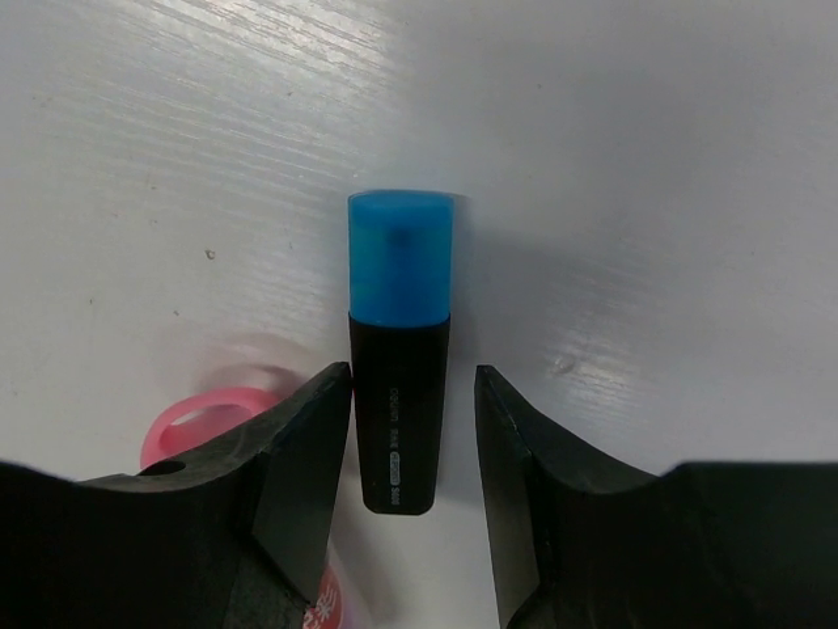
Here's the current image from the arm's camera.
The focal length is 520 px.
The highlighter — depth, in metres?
0.125 m.
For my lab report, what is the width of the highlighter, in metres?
0.026 m.
